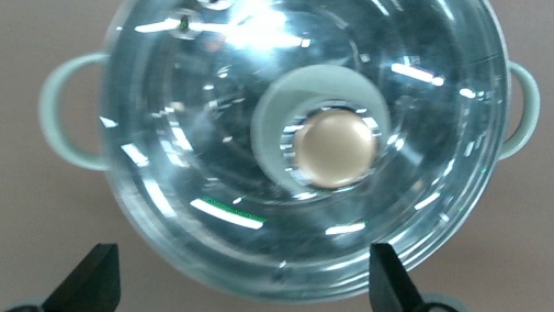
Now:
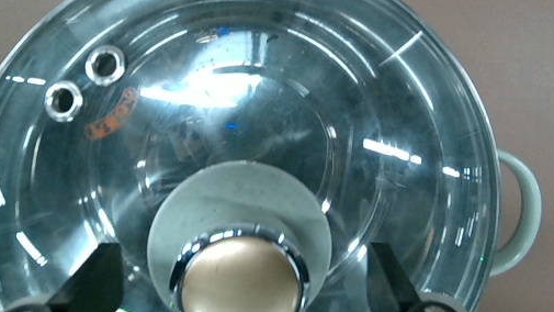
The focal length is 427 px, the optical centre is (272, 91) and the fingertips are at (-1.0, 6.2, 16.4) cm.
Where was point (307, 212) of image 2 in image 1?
[371, 99]
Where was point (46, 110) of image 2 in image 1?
[170, 32]
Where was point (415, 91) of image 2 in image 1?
[441, 16]
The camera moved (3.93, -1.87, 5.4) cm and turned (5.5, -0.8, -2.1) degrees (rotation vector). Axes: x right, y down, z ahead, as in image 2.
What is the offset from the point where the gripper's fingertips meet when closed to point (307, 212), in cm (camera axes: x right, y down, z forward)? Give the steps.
Same point in image 1: (371, 99)
Lens distortion: small
Without the rotation = (371, 99) rotated by (-5.5, 0.8, 2.1) degrees = (377, 144)
Shift in x = 377 - 307 = 70 px
Pixels from centre = 377 - 272 = 105 px
Depth = (focal length * move right - pixels from centre * move ahead) / shift = (427 * 3.93 - 105 * 5.4) / 70 = (1678.11 - 567) / 70 = 1111.11 / 70 = 15.9 cm
Right of the camera = (x - centre x) * depth / focal length = (307 - 272) * 15.9 / 427 = 1.3 cm
Down from the camera = (y - centre y) * depth / focal length = (212 - 91) * 15.9 / 427 = 4.5 cm
From the fingertips = (right, down, depth) - fingertips = (1.3, 4.5, 15.9) - (-1.0, 6.2, 16.4) = (2.3, -1.7, -0.5) cm
Would closing now pinch that exact spot? maybe
